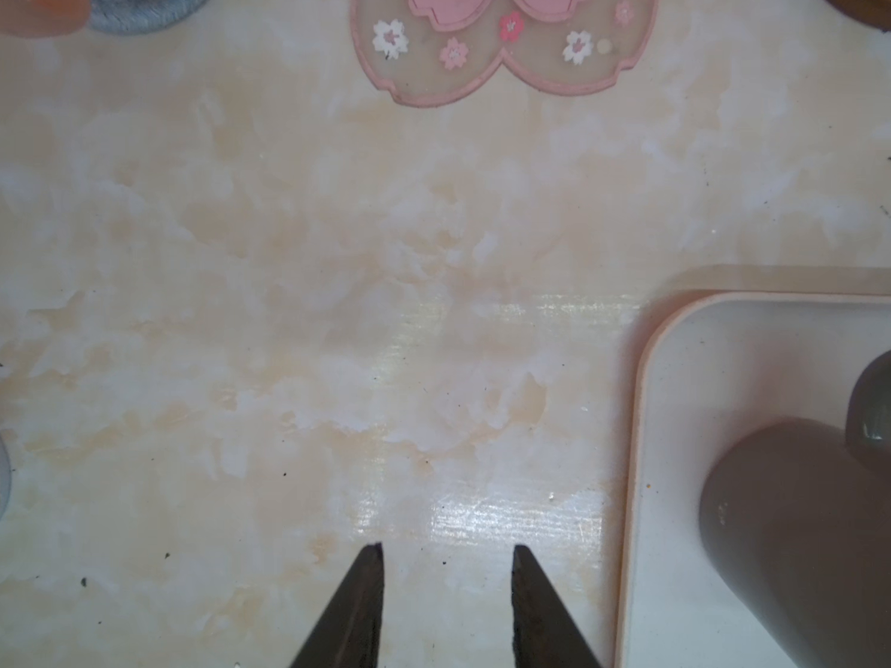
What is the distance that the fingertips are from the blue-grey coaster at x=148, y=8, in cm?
It's 22.1 cm.
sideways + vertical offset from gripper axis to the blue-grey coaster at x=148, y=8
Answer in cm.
Shift 12.0 cm left and 12.5 cm up.
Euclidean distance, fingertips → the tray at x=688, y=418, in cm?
Approximately 12.5 cm.
